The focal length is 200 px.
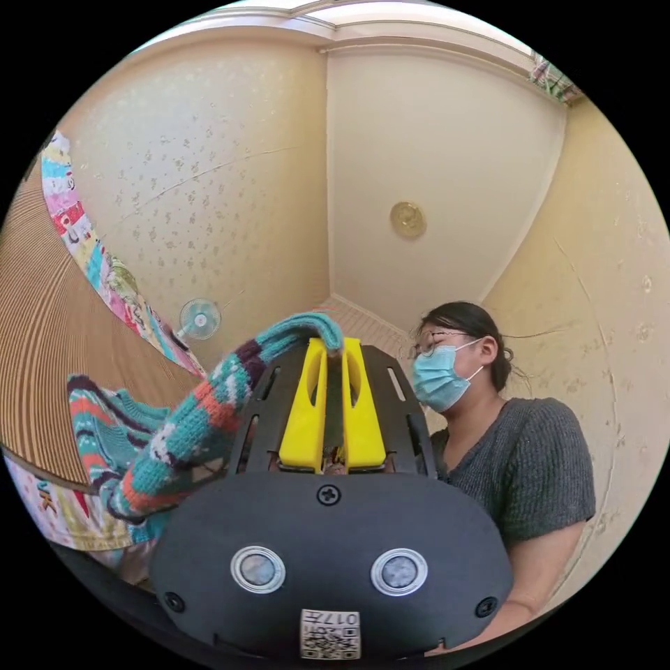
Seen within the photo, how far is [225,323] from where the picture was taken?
244.7 cm

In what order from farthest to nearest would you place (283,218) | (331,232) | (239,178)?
(331,232)
(283,218)
(239,178)

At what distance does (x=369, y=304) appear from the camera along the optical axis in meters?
3.927

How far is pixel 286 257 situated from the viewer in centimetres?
271.3

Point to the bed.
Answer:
(42, 336)

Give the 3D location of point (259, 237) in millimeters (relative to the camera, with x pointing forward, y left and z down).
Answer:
(2153, 998, -1314)

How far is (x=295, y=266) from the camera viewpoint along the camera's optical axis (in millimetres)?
2977

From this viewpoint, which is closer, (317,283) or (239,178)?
(239,178)

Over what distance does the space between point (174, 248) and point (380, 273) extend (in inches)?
115.18

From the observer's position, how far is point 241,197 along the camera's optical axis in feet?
5.337

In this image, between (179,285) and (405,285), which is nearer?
(179,285)

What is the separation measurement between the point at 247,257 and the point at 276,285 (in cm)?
74.2

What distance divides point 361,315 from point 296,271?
1.687m

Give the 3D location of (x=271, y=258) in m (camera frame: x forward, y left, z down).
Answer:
(2.500, 0.939, -1.163)

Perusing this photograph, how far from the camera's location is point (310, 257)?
3116 millimetres

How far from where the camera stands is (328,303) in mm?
4266

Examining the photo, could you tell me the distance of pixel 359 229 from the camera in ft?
9.010

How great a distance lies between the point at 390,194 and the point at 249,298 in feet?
7.786
